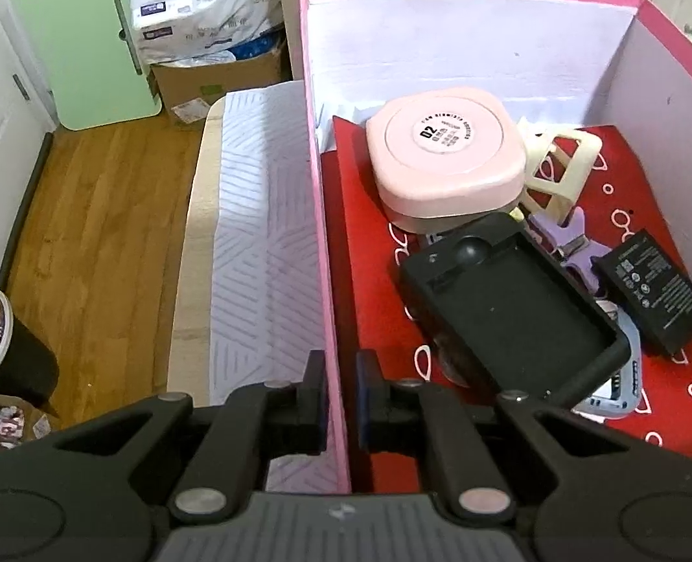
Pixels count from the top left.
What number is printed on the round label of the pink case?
The label shows the number 02.
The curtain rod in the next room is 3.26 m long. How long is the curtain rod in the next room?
It is 3.26 m long.
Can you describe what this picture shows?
A black two-fingered gripper is positioned over the edge of a pink-rimmed box holding assorted small items, with a wooden floor and some household things in the background.
Camera-to-spot at x=13, y=291 range?
I'd say 107.1 centimetres.
What's the camera depth reading for the pink squarish case at x=448, y=159?
Looks like 21.2 centimetres.
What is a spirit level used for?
It is used to check whether a surface is perfectly horizontal or vertical.
How far does the black battery at x=654, y=289 lie from the point of view of this shot?
It's 20.9 centimetres away.
Could you check which is nearer to the camera, the black tray-like holder at x=517, y=308 or the white patterned cover at x=252, y=237?
The black tray-like holder, it seems.
